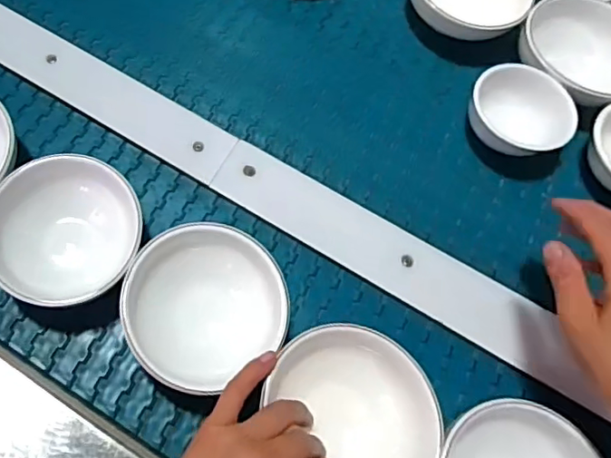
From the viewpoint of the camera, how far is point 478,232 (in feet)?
1.692

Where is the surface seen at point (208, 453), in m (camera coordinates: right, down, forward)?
(-0.060, 0.131, 0.338)

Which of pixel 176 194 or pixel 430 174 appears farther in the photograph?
pixel 430 174

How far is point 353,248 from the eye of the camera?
0.482 m

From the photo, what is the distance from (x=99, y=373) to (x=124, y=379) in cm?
2.0

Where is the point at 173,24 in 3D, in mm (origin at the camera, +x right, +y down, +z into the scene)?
(-132, -206, 521)

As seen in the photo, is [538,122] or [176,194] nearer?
[176,194]

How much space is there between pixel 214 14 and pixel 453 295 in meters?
0.343

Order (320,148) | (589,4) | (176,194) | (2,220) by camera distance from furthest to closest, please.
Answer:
(589,4), (320,148), (176,194), (2,220)

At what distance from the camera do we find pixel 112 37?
0.498m

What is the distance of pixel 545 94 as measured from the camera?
0.525 metres

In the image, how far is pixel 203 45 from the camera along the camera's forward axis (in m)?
0.521

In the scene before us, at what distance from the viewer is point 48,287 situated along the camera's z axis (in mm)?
410

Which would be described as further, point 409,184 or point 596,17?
point 596,17

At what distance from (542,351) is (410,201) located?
148 mm

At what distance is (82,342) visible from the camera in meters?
0.407

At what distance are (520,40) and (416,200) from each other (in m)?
0.194

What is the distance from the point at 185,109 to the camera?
1.602 ft

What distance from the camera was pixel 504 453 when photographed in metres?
0.453

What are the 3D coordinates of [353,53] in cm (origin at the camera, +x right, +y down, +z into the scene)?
(4.5, -17.7, 55.2)

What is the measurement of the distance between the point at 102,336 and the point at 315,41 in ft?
1.133

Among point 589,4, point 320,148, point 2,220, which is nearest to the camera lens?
point 2,220

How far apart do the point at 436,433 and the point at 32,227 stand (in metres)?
0.316
